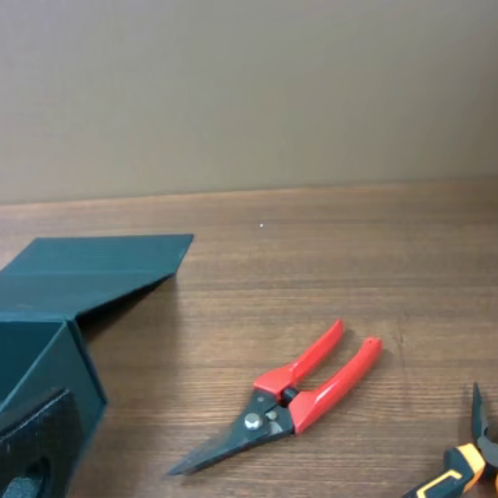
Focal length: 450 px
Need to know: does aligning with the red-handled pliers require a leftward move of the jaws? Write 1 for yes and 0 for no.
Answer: 1
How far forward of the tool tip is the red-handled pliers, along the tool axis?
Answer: 15 cm
